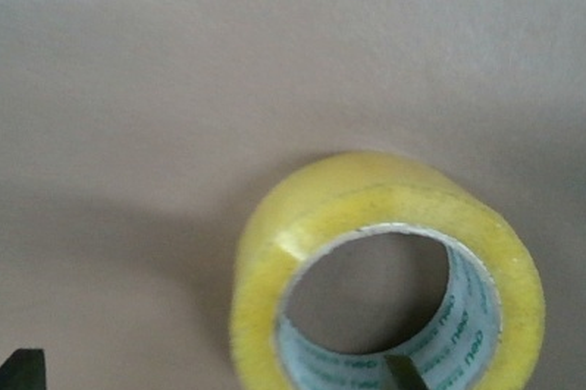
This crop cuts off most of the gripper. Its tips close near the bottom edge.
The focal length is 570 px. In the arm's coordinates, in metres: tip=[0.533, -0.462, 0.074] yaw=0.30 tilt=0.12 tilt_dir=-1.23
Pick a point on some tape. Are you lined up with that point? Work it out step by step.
Tape: at (384, 302)
Where the gripper would land: (224, 276)
Gap right in the image ≈ 0.070 m
Gap up in the image ≈ -0.015 m
Image right, in the arm's axes = (cos(yaw), sin(yaw)) = (cos(0.30), sin(0.30)) = (0.955, 0.296)
Image up, in the arm's axes = (-sin(yaw), cos(yaw)) = (-0.296, 0.955)
Move = gap right × image right + gap up × image up = 0.070 × (0.955, 0.296) + (-0.015) × (-0.296, 0.955) = (0.071, 0.006) m
New position = tip + move = (0.533, -0.462) + (0.071, 0.006) = (0.604, -0.456) m
Distance to move = √(0.071² + 0.006²) = 0.071 m
Lined up (within 0.02 m)? 0.071 ≥ 0.02, so no
